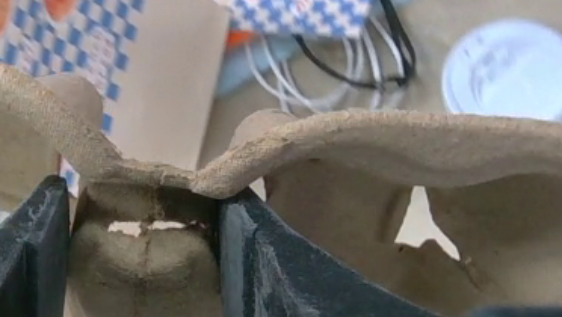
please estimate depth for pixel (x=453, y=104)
About 49.7 centimetres.
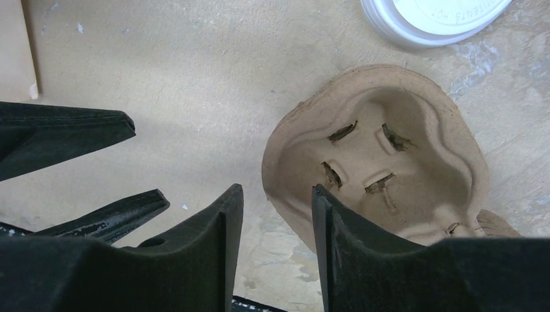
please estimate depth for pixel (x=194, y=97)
About 21.9 centimetres.
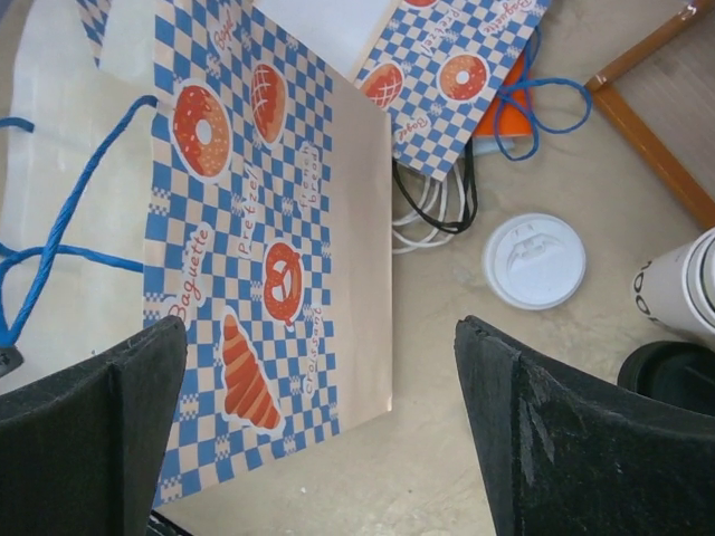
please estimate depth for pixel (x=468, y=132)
About 46.6 centimetres.
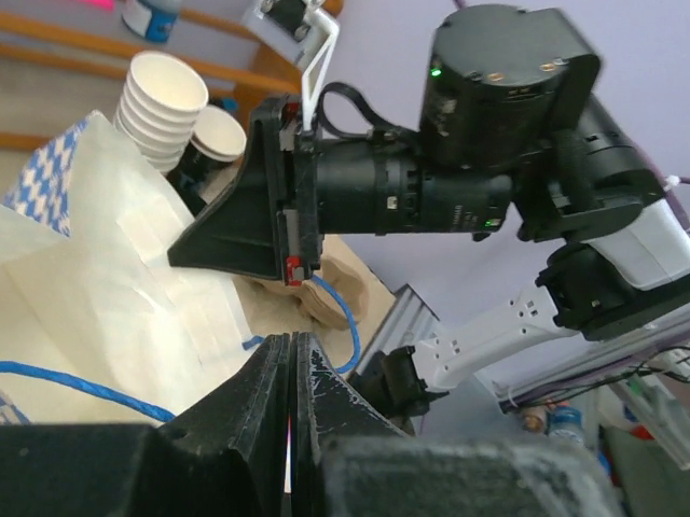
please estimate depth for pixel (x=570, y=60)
About 19.6 centimetres.
